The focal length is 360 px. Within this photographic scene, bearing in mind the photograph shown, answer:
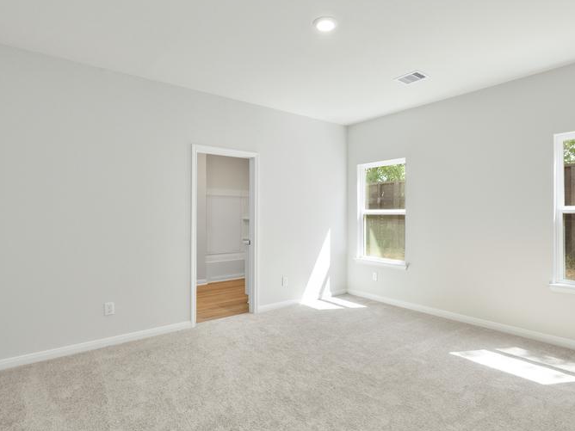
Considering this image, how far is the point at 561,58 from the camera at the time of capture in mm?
3062

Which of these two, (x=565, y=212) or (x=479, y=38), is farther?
(x=565, y=212)

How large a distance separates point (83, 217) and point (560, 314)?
14.9 ft

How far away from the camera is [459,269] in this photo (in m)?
4.07

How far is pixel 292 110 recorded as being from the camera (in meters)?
4.78

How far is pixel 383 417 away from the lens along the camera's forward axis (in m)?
2.18

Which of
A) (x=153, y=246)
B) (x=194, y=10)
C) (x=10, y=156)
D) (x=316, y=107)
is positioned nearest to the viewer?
(x=194, y=10)

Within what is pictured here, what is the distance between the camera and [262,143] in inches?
181

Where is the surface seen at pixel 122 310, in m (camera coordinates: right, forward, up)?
(-1.61, 3.58, -0.94)

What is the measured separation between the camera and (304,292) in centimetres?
502

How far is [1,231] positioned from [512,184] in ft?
15.5

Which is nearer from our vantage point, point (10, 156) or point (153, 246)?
point (10, 156)

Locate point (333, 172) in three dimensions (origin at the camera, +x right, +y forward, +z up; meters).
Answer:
(0.71, 5.39, 0.65)

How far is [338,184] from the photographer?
5.46 metres

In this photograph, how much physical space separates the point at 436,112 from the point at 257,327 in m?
3.33

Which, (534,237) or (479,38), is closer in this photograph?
(479,38)

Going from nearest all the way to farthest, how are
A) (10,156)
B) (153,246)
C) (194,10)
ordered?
(194,10) < (10,156) < (153,246)

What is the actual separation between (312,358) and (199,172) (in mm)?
4286

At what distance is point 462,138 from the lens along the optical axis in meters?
4.03

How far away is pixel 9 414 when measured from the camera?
7.69 feet

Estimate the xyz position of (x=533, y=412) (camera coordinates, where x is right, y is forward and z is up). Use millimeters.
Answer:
(1569, 2190, -1257)

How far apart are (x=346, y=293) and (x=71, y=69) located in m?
4.41

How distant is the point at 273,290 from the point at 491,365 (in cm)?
262
